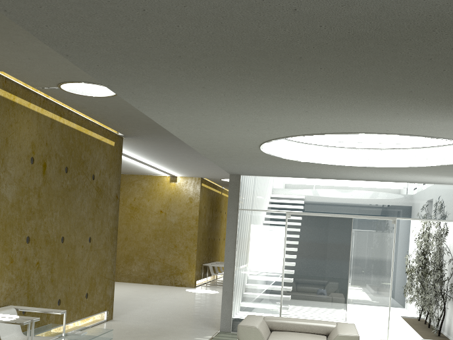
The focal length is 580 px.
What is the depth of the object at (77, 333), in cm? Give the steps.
Edge pixels: (66, 334), (86, 332)
Physical size ≈ 25.9 cm
Size in the image = √((86 − 66)² + (334 − 332)²) = 20 px
Distance from the camera = focal length × physical size ÷ size in the image = 580 × 25.9 ÷ 20 = 751.1 cm
